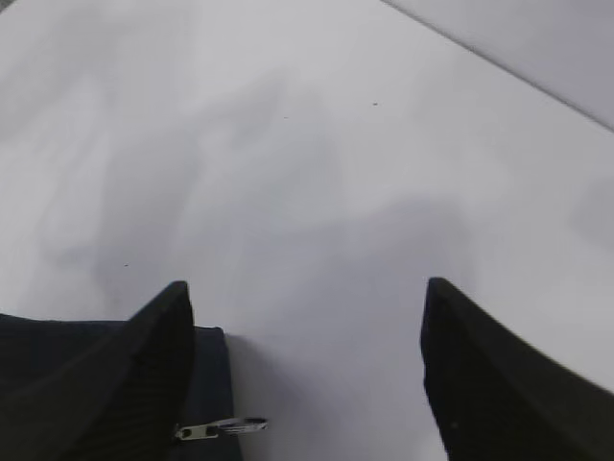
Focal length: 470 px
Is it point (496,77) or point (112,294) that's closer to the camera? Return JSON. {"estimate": "point (496,77)"}
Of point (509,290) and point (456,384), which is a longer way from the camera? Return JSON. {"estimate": "point (509,290)"}
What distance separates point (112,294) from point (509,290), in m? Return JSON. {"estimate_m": 0.265}
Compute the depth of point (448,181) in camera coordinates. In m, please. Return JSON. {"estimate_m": 0.270}
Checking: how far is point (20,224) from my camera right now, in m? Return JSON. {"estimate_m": 0.431}
